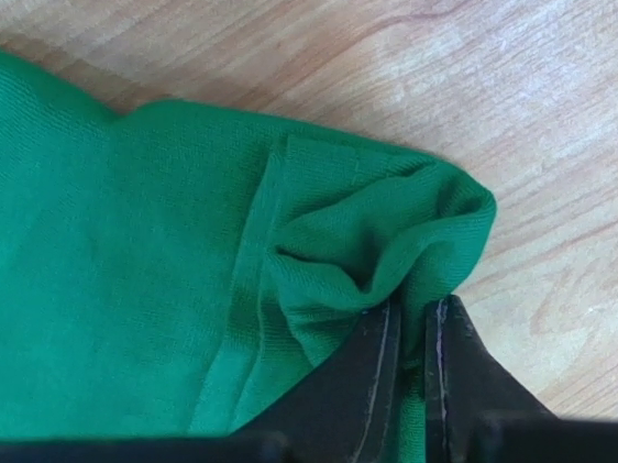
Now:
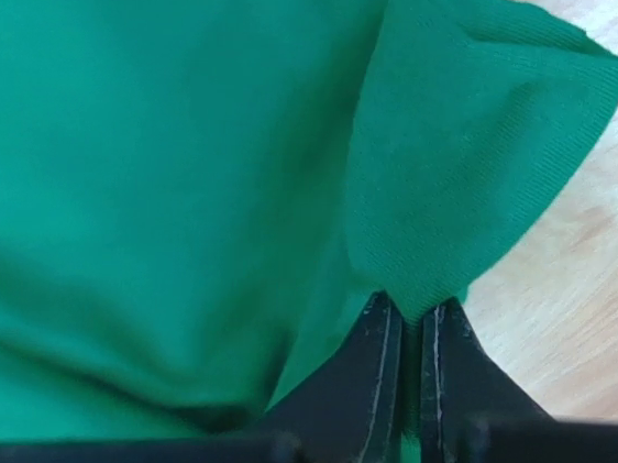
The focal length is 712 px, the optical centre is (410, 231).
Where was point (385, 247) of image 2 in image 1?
hidden
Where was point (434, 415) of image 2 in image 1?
on the gripper
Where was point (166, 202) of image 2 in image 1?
out of view
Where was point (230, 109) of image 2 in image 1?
[49, 300]
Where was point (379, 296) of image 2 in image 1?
moved
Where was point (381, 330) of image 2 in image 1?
on the gripper
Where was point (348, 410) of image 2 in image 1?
on the gripper
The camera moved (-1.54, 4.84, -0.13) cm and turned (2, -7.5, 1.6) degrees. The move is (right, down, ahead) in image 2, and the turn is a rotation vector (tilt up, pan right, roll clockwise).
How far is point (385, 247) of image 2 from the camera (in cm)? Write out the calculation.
Match in image 1: hidden, so can't triangulate
Depth by eye ≈ 14.4 cm
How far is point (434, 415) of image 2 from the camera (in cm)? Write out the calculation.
Match in image 1: it moves with the camera, so can't triangulate
Depth by eye ≈ 8.4 cm
